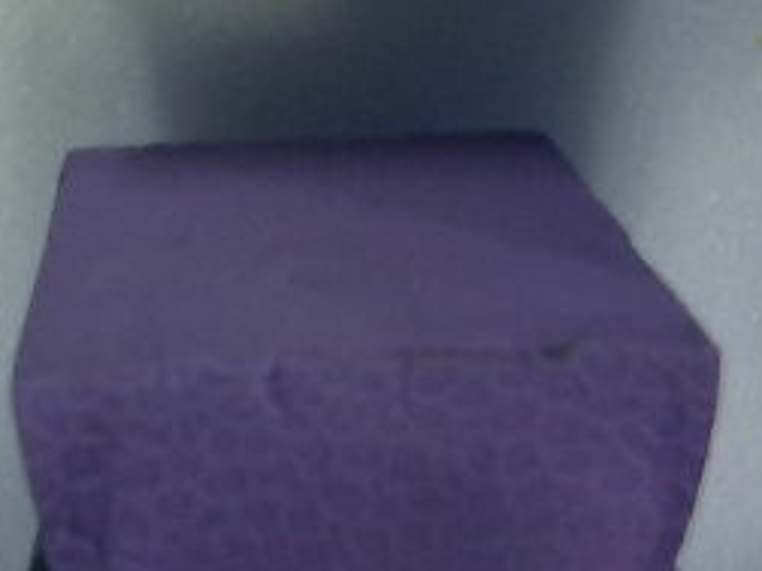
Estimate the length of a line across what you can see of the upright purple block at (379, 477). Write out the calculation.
Actual size ≈ 6.0 cm
Opposite edges: (28, 477), (700, 477)
Size in the image = 700 - 28 = 672 px
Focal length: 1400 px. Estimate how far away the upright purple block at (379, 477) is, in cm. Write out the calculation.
Distance = focal length · actual size / size in the image = 1400 · 6.0 / 672 = 12.5 cm
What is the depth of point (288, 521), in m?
0.12
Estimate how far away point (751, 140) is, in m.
0.21
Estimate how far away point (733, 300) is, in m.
0.22
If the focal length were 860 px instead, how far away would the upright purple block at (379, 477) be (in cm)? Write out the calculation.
Distance = focal length · actual size / size in the image = 860 · 6.0 / 672 = 7.7 cm
